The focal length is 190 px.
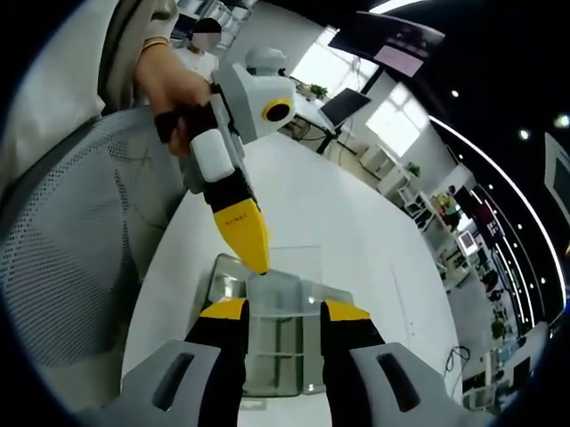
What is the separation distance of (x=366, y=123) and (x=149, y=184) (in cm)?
518.0

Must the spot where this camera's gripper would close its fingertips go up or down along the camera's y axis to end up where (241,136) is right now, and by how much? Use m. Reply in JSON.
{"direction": "up", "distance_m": 0.140}

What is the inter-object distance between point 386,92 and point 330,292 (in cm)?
533.3

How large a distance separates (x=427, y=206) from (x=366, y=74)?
135.77 inches

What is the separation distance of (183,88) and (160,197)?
7.35 inches

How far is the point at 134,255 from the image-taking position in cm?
19.8

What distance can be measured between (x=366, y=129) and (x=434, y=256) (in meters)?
3.938

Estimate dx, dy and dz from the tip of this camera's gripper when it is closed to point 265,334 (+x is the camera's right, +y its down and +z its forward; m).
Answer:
(-0.030, 0.094, 0.089)

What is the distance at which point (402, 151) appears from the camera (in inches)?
176.71

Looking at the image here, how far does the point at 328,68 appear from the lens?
337.6cm

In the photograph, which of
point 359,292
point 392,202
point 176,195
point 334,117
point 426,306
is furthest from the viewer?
point 392,202

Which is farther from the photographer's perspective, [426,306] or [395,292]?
[426,306]

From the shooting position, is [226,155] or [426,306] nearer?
[226,155]

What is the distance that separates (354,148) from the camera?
463.9 cm

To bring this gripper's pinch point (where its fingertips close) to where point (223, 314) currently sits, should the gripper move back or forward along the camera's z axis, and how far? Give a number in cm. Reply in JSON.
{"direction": "back", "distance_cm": 4.3}

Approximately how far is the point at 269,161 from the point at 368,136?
4.918 m

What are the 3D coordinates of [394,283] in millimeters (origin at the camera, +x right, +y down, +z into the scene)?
(312, 190, 453)

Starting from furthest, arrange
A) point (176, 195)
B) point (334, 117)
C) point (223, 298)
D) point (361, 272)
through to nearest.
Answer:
1. point (334, 117)
2. point (361, 272)
3. point (176, 195)
4. point (223, 298)

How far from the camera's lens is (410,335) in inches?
13.47

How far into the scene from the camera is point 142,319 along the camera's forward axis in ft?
0.474

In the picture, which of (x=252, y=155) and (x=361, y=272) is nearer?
(x=361, y=272)

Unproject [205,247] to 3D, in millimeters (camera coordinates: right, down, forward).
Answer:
(-117, 44, 254)

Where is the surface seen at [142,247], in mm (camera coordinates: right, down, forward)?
(-208, 44, 212)

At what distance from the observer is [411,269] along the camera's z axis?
57.6cm

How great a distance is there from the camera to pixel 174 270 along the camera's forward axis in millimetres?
207

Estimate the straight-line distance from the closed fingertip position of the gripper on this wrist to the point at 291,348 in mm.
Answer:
123

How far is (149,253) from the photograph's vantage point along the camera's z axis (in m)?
0.223
